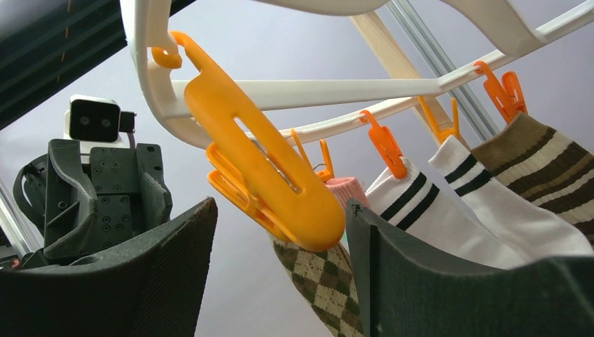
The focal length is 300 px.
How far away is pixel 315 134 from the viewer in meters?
0.249

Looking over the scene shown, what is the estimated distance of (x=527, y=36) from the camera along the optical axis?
7.49 inches

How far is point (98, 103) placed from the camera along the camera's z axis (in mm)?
295

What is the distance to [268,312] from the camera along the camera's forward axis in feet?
2.260

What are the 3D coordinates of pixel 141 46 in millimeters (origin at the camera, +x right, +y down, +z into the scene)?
(-58, -46, 114)

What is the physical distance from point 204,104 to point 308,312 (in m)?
0.669

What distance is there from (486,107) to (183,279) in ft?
2.427

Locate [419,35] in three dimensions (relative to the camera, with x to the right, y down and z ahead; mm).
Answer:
(302, -317, 723)

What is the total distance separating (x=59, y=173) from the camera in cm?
22.7

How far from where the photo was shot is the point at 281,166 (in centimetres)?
12.5

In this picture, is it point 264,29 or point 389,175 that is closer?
point 389,175

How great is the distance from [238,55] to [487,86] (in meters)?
0.613

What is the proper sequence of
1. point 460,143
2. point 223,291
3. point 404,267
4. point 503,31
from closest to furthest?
1. point 404,267
2. point 503,31
3. point 460,143
4. point 223,291

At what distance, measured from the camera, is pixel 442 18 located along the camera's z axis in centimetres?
71.5

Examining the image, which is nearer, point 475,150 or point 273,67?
point 475,150

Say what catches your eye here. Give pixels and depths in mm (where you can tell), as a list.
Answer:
- hanger [315, 90]
- brown argyle sock [319, 281]
- orange clip [260, 175]: 121 mm

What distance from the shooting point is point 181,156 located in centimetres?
72.8

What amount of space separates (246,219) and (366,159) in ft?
1.034
